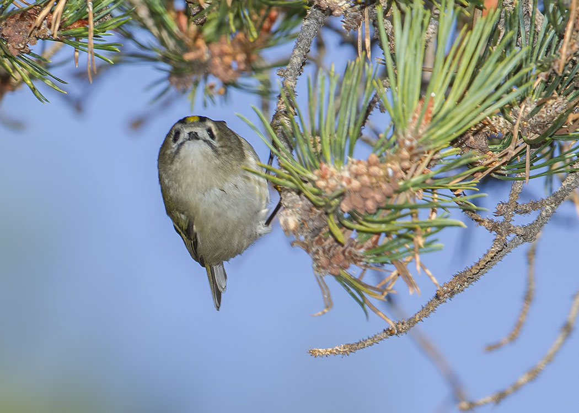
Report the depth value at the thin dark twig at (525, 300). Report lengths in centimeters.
Its depth is about 41.9 cm.
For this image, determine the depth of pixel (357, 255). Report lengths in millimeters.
Close to 345 mm.
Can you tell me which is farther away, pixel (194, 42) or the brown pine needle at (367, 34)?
pixel (194, 42)
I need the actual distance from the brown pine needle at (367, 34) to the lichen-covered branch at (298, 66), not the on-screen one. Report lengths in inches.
That's roughly 1.5 in.
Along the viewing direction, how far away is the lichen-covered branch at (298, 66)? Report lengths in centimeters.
It's 37.0 cm away.
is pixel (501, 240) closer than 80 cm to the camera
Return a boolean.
True
